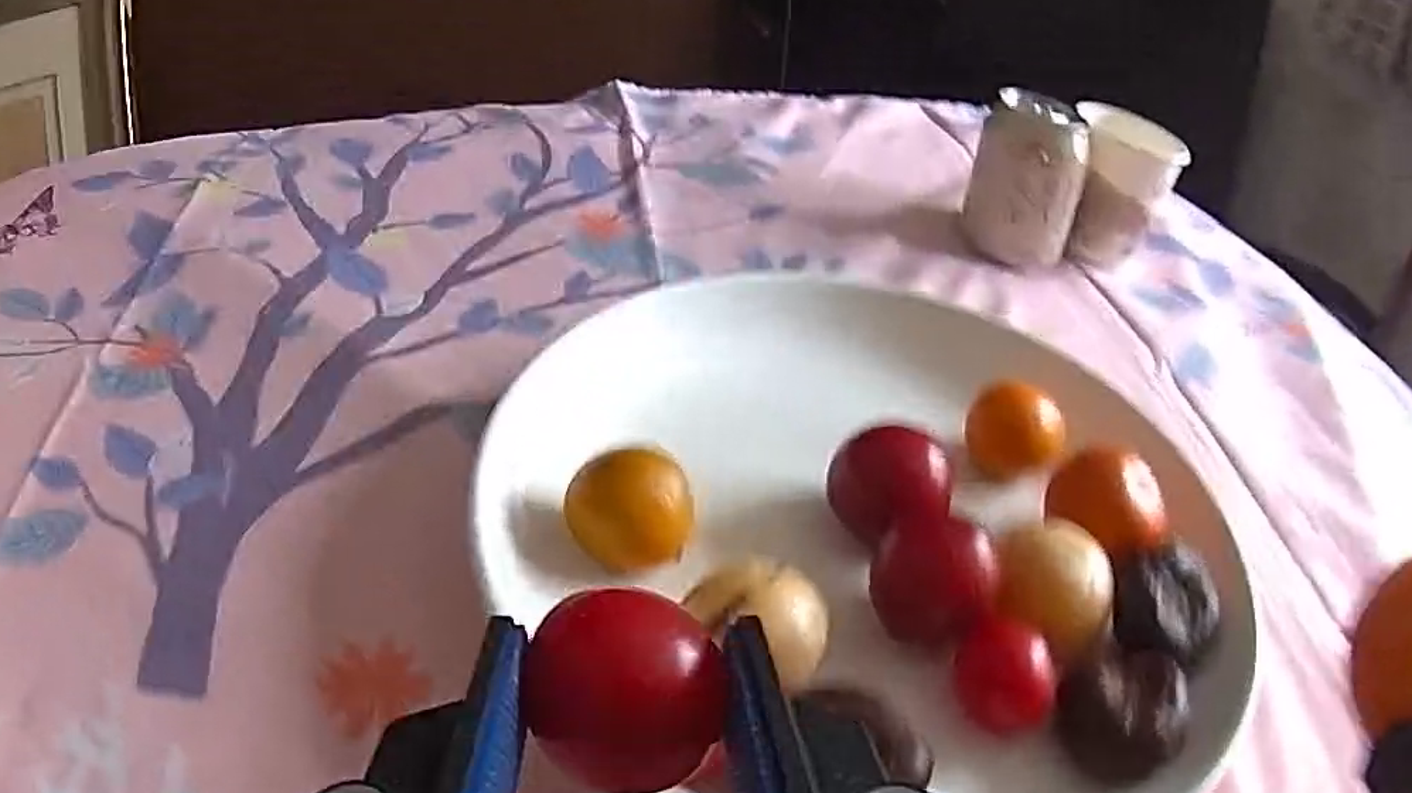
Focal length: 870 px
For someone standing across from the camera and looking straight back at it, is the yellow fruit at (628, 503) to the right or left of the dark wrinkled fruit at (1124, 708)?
Right

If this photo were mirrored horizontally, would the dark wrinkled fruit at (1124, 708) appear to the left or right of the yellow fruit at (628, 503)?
Left

